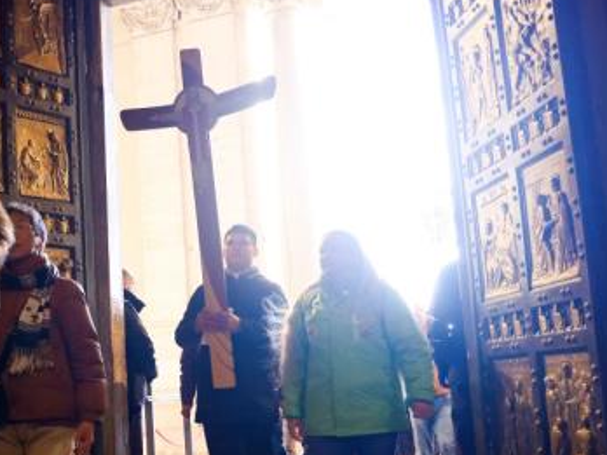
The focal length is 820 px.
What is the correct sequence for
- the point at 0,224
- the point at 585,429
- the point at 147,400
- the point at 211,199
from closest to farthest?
1. the point at 0,224
2. the point at 585,429
3. the point at 211,199
4. the point at 147,400

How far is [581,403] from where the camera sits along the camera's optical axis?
3.66 m

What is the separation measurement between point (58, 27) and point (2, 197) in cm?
142

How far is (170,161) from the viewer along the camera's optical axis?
13.6 metres

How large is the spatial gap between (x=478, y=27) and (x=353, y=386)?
205 centimetres

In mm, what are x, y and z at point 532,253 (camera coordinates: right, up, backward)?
(1076, -126, -3988)

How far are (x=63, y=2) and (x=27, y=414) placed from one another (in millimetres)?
3889

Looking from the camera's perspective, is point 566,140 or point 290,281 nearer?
point 566,140

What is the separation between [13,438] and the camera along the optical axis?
2.84 m

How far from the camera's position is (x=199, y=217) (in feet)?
14.3

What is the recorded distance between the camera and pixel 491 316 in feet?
14.4

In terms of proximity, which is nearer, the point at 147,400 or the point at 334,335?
the point at 334,335

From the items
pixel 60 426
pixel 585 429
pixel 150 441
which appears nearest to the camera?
pixel 60 426

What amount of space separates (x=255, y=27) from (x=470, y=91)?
9738 mm

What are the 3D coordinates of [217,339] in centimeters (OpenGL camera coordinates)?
(-44, -57, -413)

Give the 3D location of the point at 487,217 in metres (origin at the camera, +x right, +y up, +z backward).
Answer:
(0.96, 0.05, -4.43)

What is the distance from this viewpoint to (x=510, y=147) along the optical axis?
4152 millimetres

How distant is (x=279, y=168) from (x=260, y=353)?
30.9 feet

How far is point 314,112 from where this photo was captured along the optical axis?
49.5 ft

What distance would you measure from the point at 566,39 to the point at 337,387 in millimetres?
1825

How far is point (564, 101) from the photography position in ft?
12.1

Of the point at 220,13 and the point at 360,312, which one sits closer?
the point at 360,312

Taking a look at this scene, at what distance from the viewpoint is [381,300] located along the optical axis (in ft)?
12.6
